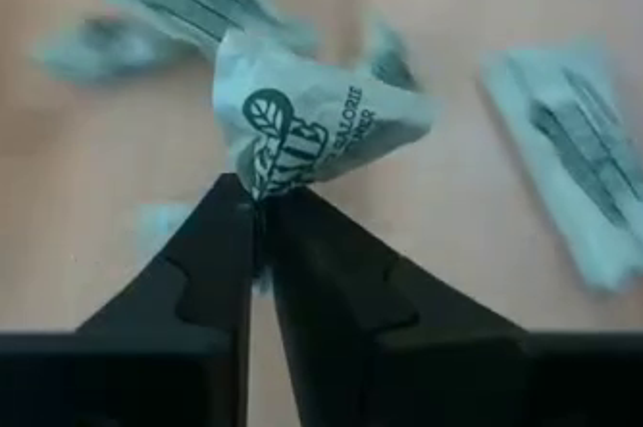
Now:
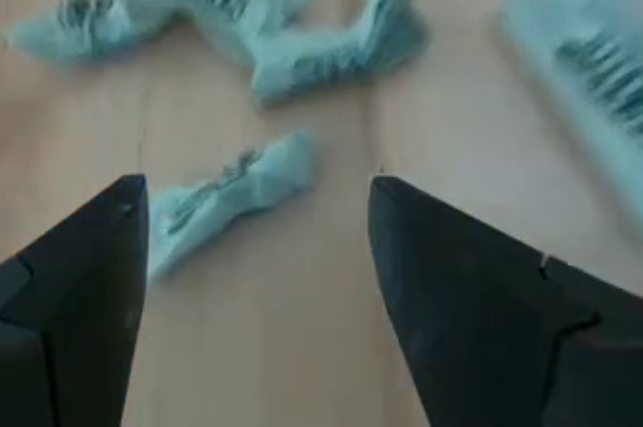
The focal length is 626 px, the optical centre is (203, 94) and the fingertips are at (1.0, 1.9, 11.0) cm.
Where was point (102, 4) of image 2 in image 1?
[122, 30]
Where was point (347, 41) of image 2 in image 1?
[343, 82]
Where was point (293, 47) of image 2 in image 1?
[294, 86]
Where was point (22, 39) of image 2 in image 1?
[46, 56]
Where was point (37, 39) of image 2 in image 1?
[61, 58]
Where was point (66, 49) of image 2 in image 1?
[86, 68]
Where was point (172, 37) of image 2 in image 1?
[185, 65]
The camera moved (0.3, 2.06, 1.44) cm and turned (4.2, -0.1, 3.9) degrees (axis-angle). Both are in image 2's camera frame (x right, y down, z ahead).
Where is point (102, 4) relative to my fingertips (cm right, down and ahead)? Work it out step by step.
Match in image 1: (122, 30)
Lens distortion: small
Without the rotation = (122, 30) rotated by (-4.2, 0.1, -3.9) degrees = (121, 82)
Parallax in y = 82 − 4 = 78 px
Pixels from centre = 82 − 94 = -12 px
Depth = (focal length × move down − pixels from centre × move ahead) ÷ parallax = (626 × 2.06 − (-12) × 1.44) ÷ 78 = (1289.56 − (-17.28)) ÷ 78 = 1306.84 ÷ 78 = 16.8 cm
Right of the camera = (x − centre x) × depth ÷ focal length = (102 − 203) × 16.8 ÷ 626 = -2.7 cm
Down from the camera = (y − centre y) × depth ÷ focal length = (4 − 94) × 16.8 ÷ 626 = -2.4 cm
Offset = (right, down, depth) − fingertips = (-2.7, -2.4, 16.8) − (1.0, 1.9, 11.0) = (-3.7, -4.3, 5.8) cm
Would closing now pinch that exact spot? no
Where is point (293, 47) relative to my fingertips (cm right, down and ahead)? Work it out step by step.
Match in image 1: (294, 86)
Lens distortion: small
Without the rotation = (294, 86) rotated by (-4.2, 0.1, -3.9) degrees = (296, 126)
Parallax in y = 126 − 47 = 79 px
Pixels from centre = 126 − 94 = 32 px
Depth = (focal length × move down − pixels from centre × move ahead) ÷ parallax = (626 × 2.06 − 32 × 1.44) ÷ 79 = (1289.56 − 46.08) ÷ 79 = 1243.48 ÷ 79 = 15.7 cm
Right of the camera = (x − centre x) × depth ÷ focal length = (293 − 203) × 15.7 ÷ 626 = 2.3 cm
Down from the camera = (y − centre y) × depth ÷ focal length = (47 − 94) × 15.7 ÷ 626 = -1.2 cm
Offset = (right, down, depth) − fingertips = (2.3, -1.2, 15.7) − (1.0, 1.9, 11.0) = (1.3, -3.1, 4.7) cm
Would closing now pinch that exact spot? no
